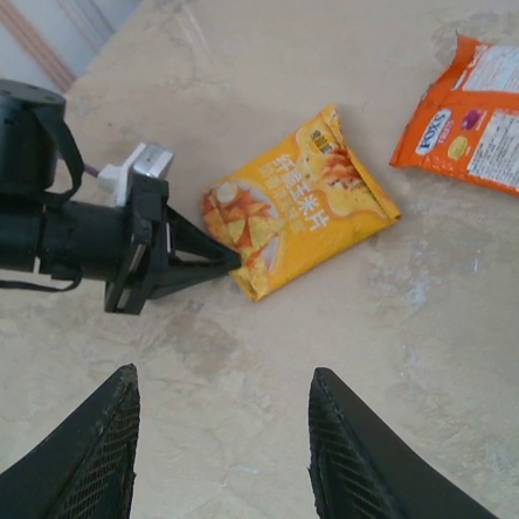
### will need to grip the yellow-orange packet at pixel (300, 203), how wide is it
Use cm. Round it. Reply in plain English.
Probably around 12 cm.

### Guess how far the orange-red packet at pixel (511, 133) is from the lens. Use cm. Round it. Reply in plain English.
The orange-red packet at pixel (511, 133) sits about 33 cm away.

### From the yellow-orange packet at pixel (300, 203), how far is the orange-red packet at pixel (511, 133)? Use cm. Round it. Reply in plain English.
Around 16 cm, point to point.

